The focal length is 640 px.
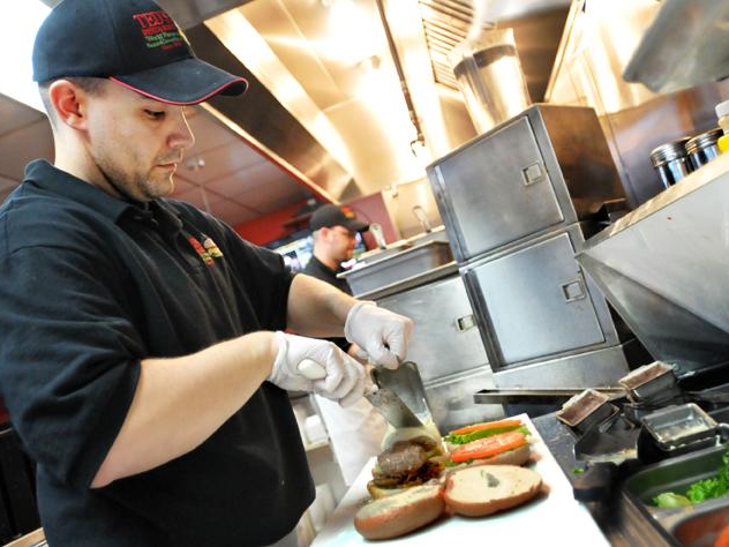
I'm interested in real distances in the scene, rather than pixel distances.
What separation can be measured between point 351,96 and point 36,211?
3501 mm

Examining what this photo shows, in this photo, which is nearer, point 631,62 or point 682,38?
point 682,38

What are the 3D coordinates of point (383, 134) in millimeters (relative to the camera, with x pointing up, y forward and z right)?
(1133, 5204, 155)

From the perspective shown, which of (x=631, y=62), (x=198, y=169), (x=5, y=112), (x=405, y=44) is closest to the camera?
(x=631, y=62)

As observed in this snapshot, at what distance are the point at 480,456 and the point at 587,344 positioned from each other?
1486 mm

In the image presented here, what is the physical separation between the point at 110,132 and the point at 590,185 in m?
1.96

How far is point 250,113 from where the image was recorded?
291 centimetres

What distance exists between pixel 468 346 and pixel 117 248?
93.1 inches

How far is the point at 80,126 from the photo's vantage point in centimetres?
122

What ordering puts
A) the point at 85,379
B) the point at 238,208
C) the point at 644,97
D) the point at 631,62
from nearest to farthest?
the point at 85,379 < the point at 631,62 < the point at 644,97 < the point at 238,208

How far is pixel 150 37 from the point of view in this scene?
123cm

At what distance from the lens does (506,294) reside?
2819 millimetres

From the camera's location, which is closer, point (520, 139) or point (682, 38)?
point (682, 38)

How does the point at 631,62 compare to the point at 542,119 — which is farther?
the point at 542,119

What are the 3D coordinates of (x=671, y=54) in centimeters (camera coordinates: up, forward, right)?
(39, 113, 54)

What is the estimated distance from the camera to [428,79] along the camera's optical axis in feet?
13.4

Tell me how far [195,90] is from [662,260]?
2.94ft

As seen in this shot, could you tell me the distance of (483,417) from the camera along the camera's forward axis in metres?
3.29

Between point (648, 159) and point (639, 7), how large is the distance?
585 mm

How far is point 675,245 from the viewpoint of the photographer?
104cm

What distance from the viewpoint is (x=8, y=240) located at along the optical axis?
38.9 inches

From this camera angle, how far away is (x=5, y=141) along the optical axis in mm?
4506

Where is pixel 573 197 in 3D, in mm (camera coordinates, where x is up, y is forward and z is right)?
(293, 2478, 812)
